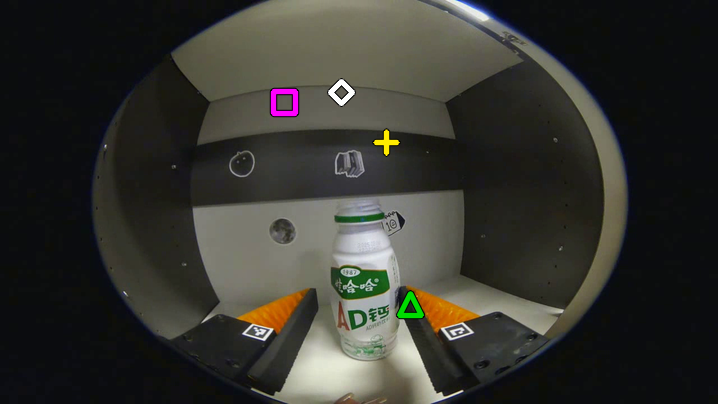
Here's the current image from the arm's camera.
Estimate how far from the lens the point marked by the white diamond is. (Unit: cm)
About 25.3 cm.
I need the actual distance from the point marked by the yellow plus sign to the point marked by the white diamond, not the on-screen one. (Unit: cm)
About 13.2 cm.
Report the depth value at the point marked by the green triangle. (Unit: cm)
About 11.2 cm.
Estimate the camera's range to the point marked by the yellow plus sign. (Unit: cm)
About 26.9 cm.
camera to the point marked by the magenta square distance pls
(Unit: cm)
About 23.2 cm.
